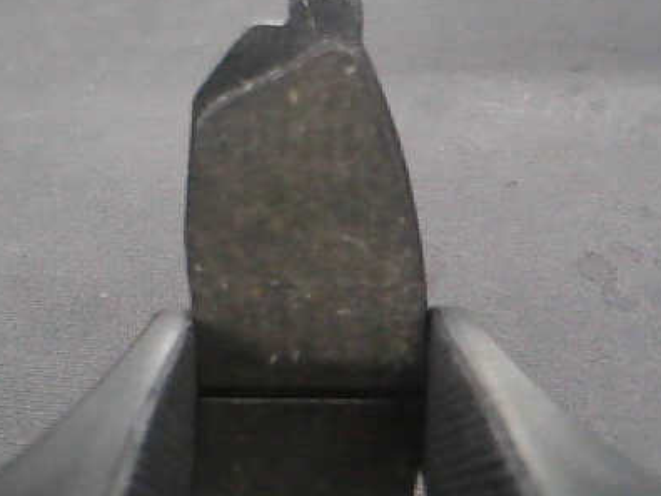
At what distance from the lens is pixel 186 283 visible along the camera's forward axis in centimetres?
47.3

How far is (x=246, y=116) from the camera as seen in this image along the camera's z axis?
116 mm

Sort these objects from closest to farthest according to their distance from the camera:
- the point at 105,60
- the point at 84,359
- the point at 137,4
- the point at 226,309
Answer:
1. the point at 226,309
2. the point at 84,359
3. the point at 105,60
4. the point at 137,4

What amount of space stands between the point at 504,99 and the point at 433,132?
66 millimetres

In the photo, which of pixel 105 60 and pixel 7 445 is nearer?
pixel 7 445

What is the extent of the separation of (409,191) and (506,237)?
14.72 inches

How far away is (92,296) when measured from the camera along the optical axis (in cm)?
47.0

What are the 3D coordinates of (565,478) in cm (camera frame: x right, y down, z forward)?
(2.1, 2.1, 7.9)

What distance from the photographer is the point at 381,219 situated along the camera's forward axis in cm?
11.9

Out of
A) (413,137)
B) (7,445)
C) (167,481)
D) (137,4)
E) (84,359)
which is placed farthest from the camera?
(137,4)

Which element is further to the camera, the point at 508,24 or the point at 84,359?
the point at 508,24

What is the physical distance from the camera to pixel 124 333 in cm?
44.7

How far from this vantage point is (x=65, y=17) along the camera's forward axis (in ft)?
2.43

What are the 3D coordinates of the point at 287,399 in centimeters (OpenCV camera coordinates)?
(-0.6, 2.2, 12.6)

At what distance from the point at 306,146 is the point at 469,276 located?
0.35m

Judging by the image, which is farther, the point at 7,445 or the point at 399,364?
the point at 7,445

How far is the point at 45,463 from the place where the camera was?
0.261ft

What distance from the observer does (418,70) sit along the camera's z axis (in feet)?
2.06

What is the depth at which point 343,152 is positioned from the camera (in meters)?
0.12

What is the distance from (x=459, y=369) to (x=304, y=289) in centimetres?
2.9

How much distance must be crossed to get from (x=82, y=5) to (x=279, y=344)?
71.4 centimetres

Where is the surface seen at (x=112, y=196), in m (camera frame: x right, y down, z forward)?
(-0.143, -0.034, 0.537)
